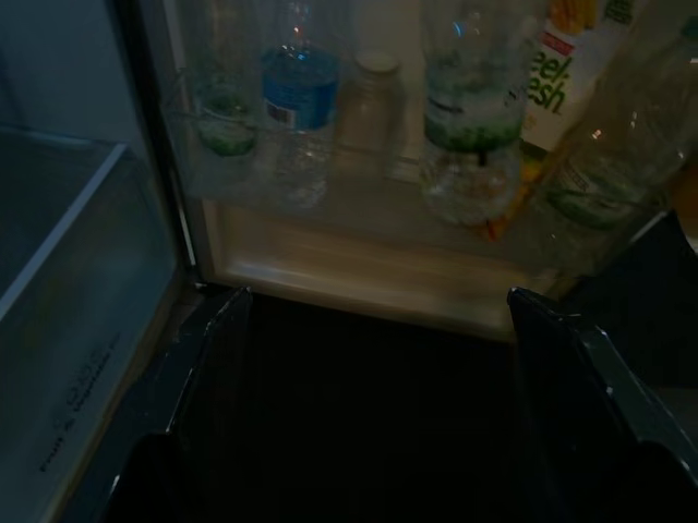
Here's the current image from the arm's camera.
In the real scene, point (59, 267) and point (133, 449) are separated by 423 mm, point to point.
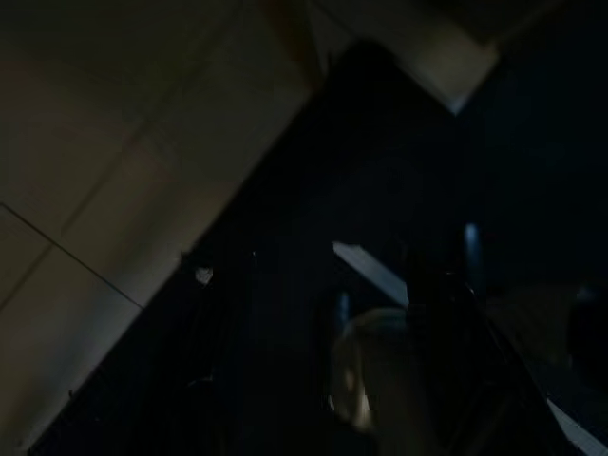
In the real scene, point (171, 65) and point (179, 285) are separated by 456 mm, point to point.
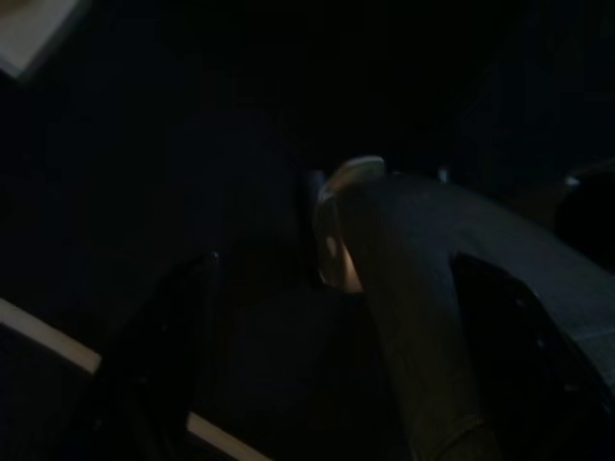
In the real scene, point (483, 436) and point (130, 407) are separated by 72 mm, point to point.
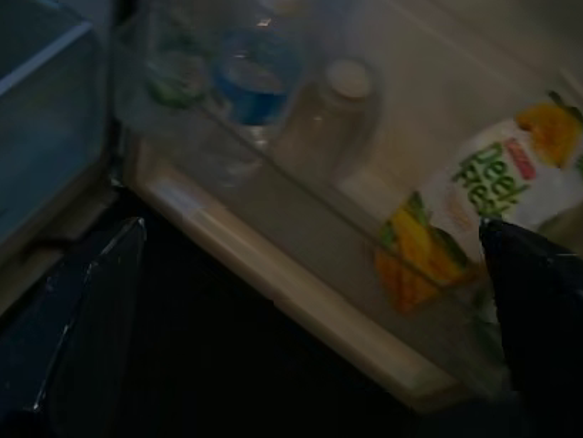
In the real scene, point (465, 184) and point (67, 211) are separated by 528 mm, point to point.
